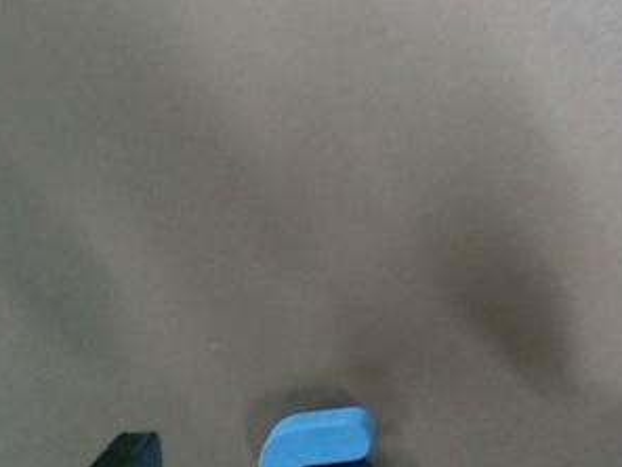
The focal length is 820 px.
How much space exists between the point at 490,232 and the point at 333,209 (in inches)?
1.29

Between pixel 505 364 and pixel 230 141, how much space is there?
0.073m

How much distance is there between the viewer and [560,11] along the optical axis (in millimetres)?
151

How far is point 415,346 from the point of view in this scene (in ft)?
0.565

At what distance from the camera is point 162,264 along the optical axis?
0.592 ft

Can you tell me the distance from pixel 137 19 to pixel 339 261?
64mm

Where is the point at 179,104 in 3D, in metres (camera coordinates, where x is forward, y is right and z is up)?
(0.172, -0.026, 0.027)

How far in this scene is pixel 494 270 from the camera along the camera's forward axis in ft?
0.542

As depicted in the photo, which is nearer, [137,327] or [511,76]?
[511,76]

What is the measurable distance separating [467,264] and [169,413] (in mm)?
72

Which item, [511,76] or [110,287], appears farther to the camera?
[110,287]

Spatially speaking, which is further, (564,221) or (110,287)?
(110,287)

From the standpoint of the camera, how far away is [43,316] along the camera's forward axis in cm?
18.9

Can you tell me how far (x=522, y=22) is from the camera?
0.502 ft

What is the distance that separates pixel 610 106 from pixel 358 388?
0.079 metres

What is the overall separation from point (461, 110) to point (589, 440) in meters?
0.074

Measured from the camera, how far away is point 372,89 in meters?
0.163

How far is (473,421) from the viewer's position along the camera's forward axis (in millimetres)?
173

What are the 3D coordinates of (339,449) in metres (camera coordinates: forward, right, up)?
(0.177, 0.007, -0.045)

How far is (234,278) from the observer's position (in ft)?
0.583

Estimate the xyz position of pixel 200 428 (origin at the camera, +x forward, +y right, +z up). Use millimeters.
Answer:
(187, -23, -41)
